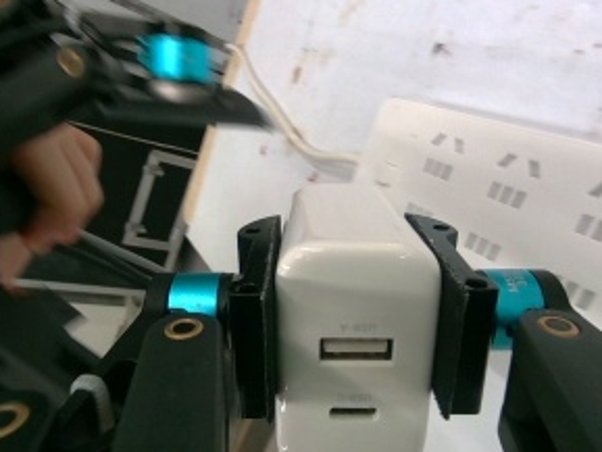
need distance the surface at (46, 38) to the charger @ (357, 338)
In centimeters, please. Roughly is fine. 11 cm
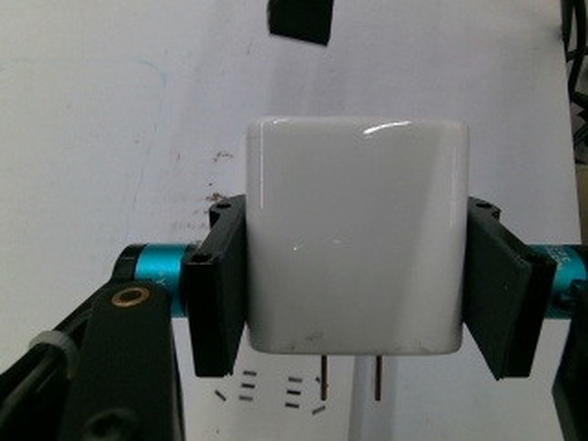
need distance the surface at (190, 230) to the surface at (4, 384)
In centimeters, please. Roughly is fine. 22 cm
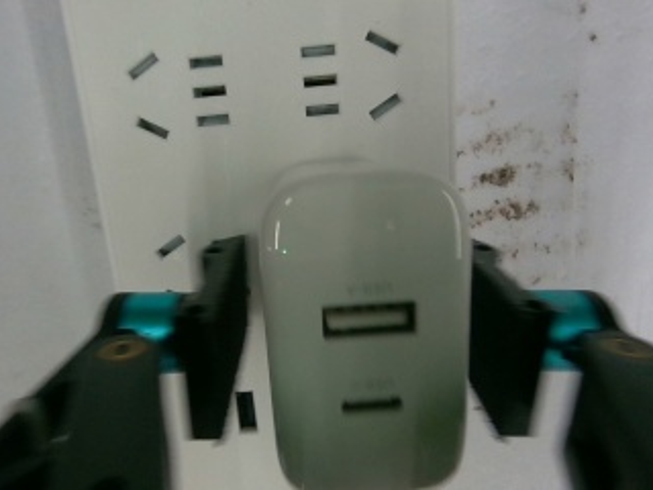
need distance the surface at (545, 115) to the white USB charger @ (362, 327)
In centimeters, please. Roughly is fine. 10 cm
